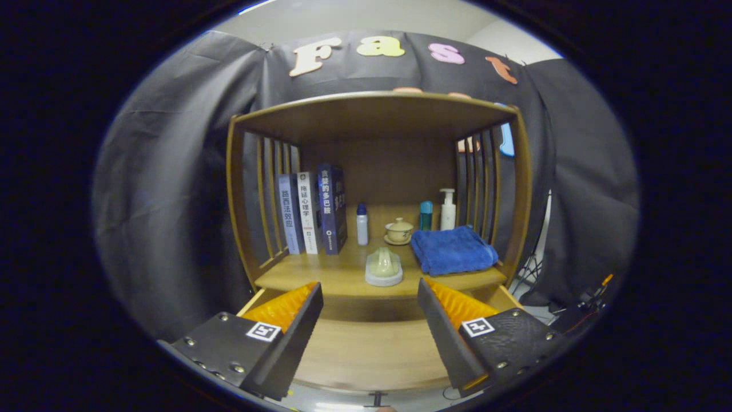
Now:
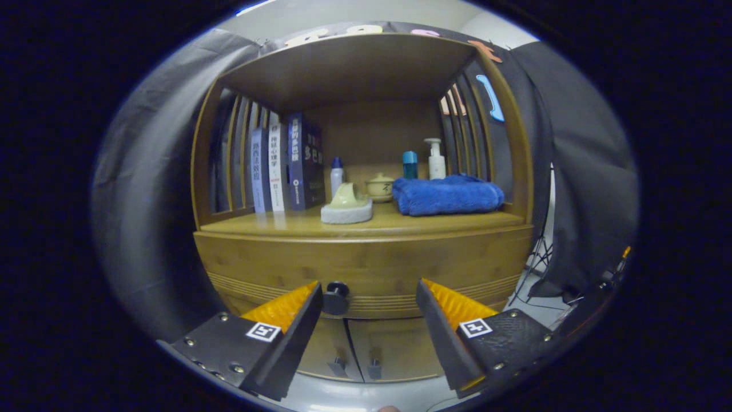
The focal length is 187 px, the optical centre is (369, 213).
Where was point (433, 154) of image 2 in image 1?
[446, 203]
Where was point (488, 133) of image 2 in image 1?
[498, 200]
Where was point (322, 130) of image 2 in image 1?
[344, 169]
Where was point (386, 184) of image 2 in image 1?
[405, 232]
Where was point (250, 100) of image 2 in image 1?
[272, 140]
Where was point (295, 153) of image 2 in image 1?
[327, 206]
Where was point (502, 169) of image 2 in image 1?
[506, 203]
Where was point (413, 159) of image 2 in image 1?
[429, 209]
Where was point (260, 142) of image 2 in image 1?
[289, 190]
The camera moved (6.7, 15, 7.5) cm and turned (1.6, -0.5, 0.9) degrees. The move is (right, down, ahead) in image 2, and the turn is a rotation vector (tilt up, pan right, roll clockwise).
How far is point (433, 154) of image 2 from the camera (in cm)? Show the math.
Same point in image 1: (446, 203)
Lens distortion: too large to triangulate
Depth by eye ≈ 45.8 cm
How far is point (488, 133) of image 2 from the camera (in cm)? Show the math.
Same point in image 1: (498, 200)
Lens distortion: too large to triangulate
Depth by eye ≈ 27.7 cm
